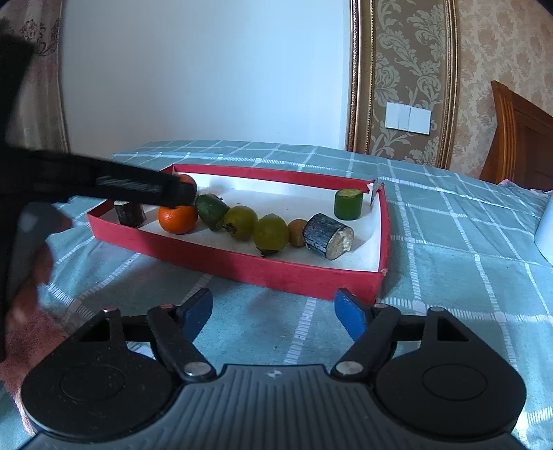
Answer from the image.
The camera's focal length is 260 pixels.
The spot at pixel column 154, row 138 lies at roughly 91 cm from the camera.
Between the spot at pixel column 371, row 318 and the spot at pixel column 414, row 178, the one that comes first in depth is the spot at pixel column 371, row 318.
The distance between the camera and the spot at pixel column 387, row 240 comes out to 20 cm.
